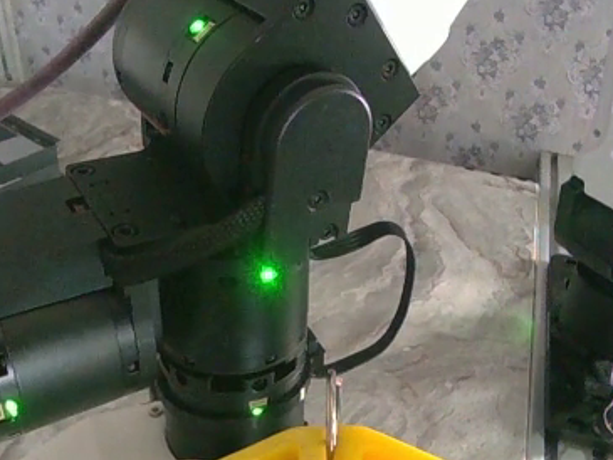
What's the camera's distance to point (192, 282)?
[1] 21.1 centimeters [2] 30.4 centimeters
1
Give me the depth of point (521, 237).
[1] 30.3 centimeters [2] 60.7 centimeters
2
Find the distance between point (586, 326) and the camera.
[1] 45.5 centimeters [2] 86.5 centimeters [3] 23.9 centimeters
1
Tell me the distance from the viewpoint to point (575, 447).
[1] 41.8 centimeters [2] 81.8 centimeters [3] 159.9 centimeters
1
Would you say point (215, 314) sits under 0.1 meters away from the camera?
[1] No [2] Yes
1
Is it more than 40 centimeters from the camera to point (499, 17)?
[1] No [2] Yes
2
